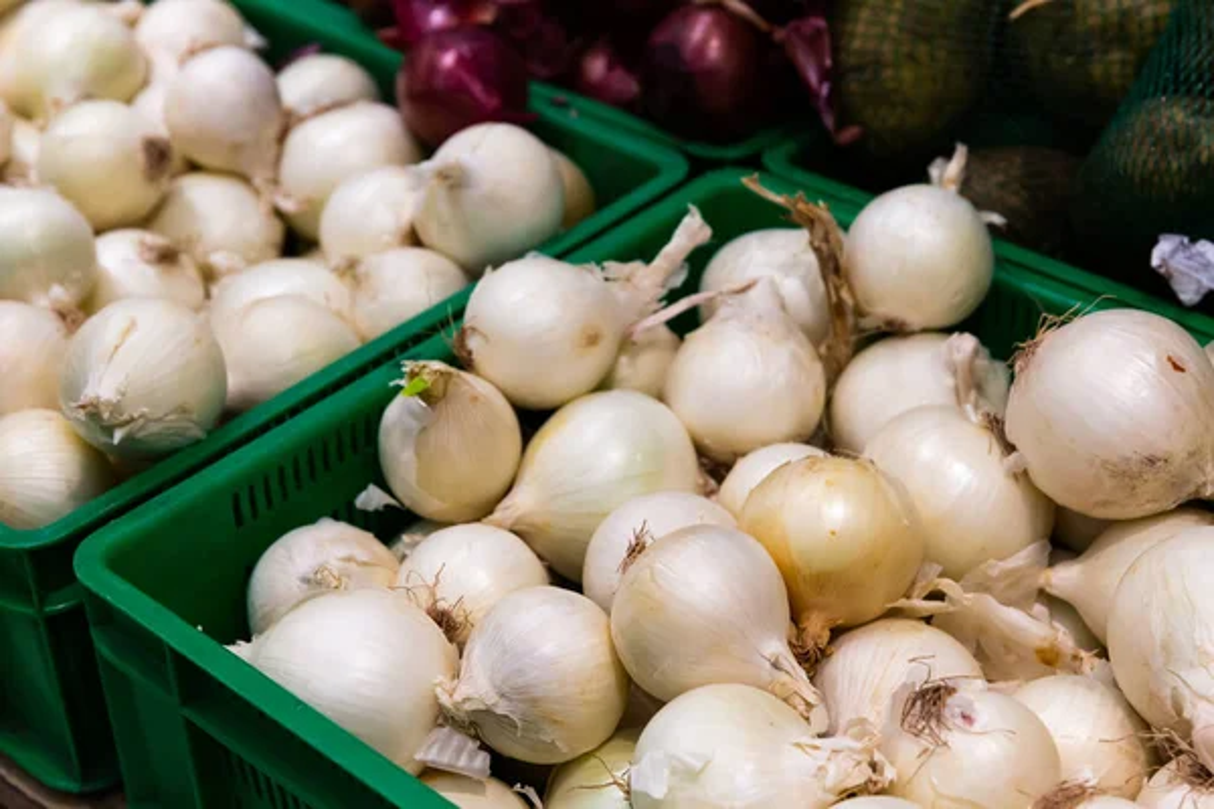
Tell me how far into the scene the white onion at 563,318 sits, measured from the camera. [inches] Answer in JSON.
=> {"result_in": 38}
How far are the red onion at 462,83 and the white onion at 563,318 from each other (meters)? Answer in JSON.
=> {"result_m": 0.23}
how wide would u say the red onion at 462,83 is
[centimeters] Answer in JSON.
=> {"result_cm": 7}
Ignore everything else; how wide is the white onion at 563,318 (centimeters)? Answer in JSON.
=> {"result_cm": 7}
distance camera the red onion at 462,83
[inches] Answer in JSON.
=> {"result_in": 45}
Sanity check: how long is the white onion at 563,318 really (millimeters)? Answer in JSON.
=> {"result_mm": 130}
